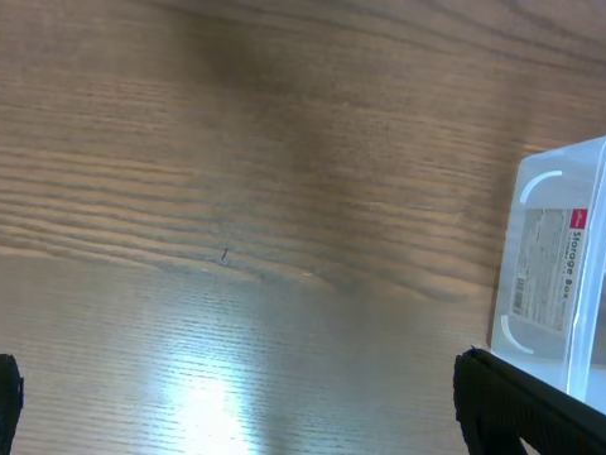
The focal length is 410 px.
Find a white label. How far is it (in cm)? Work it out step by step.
Pixel: (553, 238)
Edge pixels: (538, 325), (558, 209)
Span in pixels = sqrt((558 - 538)^2 + (325 - 209)^2) = 118 px
True span ≈ 7.4 cm
Depth = focal length * true span / span in pixels = 410 * 7.4 / 118 = 25.7 cm
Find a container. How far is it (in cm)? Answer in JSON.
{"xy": [572, 322], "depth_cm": 22.5}
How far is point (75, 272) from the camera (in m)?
0.317
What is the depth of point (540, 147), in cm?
32.0
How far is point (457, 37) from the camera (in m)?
0.312
